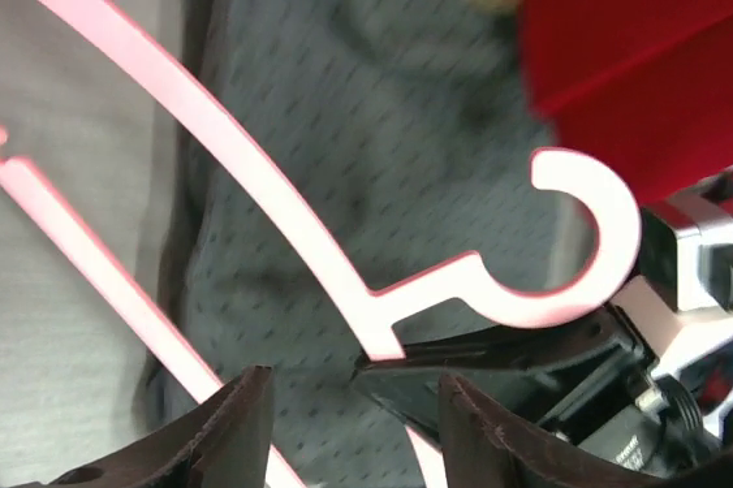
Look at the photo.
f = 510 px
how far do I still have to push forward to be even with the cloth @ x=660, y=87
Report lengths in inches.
8.1 in
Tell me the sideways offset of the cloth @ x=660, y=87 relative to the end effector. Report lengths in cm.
right by 17.7 cm
